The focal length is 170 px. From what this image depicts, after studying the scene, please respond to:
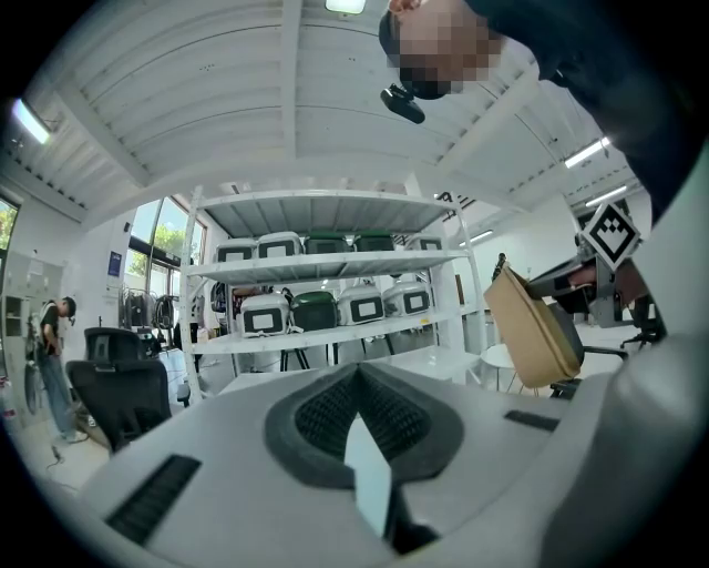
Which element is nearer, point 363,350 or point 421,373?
point 421,373

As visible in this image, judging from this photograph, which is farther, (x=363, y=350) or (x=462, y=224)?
(x=363, y=350)

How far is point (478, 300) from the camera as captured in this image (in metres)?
1.113

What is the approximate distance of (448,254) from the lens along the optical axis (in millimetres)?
1080

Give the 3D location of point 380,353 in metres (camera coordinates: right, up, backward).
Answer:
(0.440, -1.246, -2.791)

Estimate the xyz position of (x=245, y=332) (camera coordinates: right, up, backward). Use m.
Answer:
(-0.646, -0.292, -0.856)

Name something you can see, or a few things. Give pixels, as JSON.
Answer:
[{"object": "container", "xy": [533, 326]}]

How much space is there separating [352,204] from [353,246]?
302 millimetres

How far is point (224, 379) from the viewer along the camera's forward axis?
2.072 meters

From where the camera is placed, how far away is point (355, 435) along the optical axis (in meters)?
0.507

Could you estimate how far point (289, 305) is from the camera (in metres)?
1.054

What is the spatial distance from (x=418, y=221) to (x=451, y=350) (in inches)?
49.56

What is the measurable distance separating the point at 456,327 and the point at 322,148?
2.410 metres

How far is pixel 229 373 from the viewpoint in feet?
7.497

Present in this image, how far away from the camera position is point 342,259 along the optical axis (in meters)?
0.887

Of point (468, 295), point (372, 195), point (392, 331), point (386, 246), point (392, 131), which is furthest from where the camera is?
point (468, 295)

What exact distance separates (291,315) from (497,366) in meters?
1.288

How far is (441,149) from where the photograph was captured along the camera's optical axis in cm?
163.6
